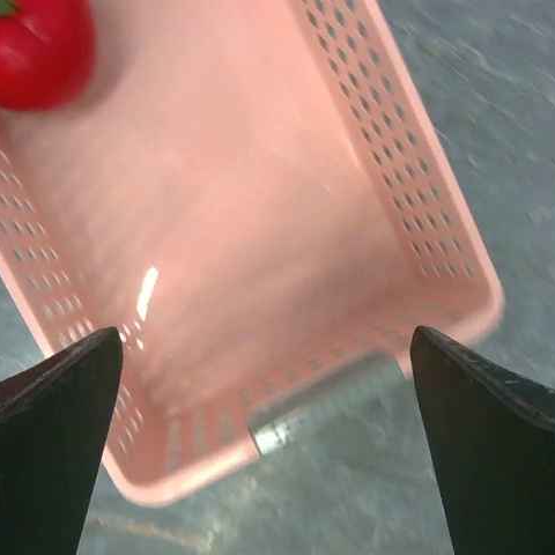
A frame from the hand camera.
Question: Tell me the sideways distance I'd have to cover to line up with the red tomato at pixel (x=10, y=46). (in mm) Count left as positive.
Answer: +118

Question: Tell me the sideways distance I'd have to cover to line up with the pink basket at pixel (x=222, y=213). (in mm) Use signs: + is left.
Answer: +28

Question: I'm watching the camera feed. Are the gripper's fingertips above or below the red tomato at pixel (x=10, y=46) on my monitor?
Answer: below

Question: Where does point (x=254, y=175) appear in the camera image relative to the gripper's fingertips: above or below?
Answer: above

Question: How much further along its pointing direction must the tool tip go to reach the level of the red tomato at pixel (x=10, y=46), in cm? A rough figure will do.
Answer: 15

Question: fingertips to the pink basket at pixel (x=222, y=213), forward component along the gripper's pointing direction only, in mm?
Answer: 147

